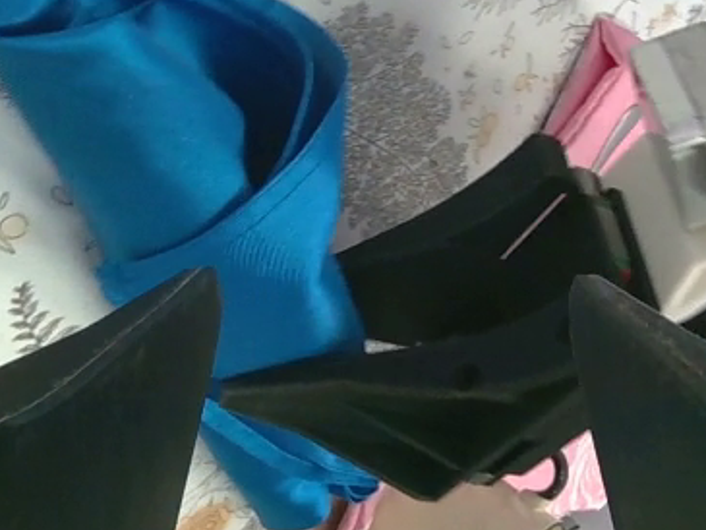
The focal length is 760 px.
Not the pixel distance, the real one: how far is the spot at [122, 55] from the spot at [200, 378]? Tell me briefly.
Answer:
6.9 cm or so.
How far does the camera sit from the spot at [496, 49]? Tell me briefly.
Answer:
Depth: 30.4 cm.
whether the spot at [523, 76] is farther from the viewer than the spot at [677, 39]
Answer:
Yes
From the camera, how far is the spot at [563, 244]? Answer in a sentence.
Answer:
The spot at [563, 244] sits about 22.7 cm away.
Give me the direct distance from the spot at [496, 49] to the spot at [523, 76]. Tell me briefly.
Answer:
Approximately 3.0 cm.
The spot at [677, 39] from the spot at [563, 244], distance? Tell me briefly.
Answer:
Around 6.9 cm, point to point.
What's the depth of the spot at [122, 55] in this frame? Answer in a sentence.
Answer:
It's 15.9 cm away.
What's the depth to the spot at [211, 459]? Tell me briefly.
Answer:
Somewhere near 31.8 cm.
